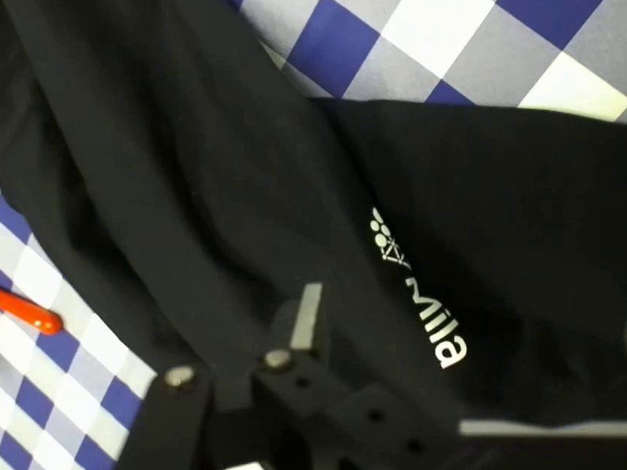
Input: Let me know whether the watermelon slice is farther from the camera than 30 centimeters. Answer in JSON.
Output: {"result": null}
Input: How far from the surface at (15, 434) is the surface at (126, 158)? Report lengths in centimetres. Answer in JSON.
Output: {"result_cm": 41.3}
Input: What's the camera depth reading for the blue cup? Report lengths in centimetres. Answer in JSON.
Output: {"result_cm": null}
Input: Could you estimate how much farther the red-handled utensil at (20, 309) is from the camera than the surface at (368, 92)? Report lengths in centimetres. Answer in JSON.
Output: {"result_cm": 20.2}
